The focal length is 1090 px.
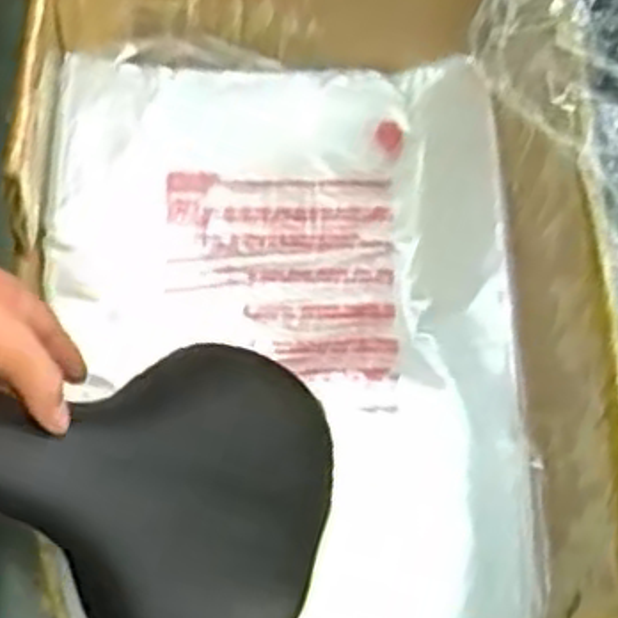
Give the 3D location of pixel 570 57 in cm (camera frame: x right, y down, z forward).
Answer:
(13.7, -13.0, 60.8)

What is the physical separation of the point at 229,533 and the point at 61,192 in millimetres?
273

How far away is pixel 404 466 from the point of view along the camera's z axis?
709 mm

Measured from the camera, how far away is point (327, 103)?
0.773m

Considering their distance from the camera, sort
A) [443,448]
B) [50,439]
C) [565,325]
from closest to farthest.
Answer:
[50,439] < [565,325] < [443,448]

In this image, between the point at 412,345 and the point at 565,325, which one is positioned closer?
the point at 565,325

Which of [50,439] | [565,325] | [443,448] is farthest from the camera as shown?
[443,448]

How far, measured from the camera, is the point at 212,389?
0.590m

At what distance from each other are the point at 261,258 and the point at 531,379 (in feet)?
0.668

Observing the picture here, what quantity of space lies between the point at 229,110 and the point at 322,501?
0.980 feet

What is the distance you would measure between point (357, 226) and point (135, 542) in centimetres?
28.6

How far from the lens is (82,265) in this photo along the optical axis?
0.725m

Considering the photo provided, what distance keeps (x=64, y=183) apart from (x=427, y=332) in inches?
10.21

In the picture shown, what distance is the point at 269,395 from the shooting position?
1.983ft

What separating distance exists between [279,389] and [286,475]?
5.1cm

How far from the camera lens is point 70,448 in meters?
0.558

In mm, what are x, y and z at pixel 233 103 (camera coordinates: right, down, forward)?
(-52, -138, 763)

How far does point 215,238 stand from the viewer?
29.65 inches

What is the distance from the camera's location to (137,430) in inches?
22.62

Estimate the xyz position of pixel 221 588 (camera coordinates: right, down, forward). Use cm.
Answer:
(-4.8, 15.3, 58.8)

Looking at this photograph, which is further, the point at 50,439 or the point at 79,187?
the point at 79,187

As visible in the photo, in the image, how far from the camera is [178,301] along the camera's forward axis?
0.738 m
